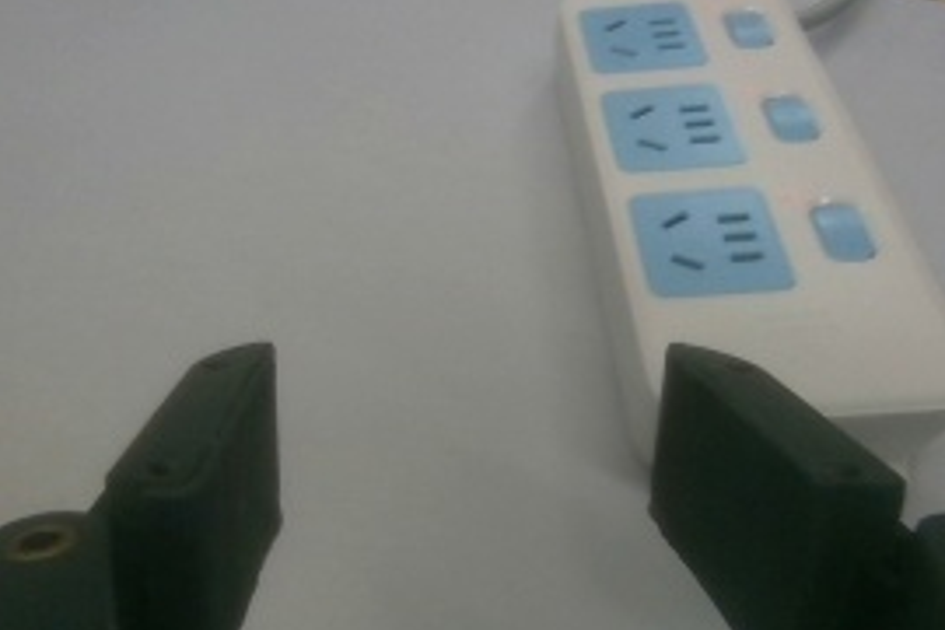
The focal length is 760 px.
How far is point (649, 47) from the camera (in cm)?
23.1
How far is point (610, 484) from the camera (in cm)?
18.5
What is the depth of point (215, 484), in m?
0.07
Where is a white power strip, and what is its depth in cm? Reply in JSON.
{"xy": [754, 250], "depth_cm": 18.4}
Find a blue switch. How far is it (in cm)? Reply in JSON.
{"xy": [838, 218], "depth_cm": 18.7}
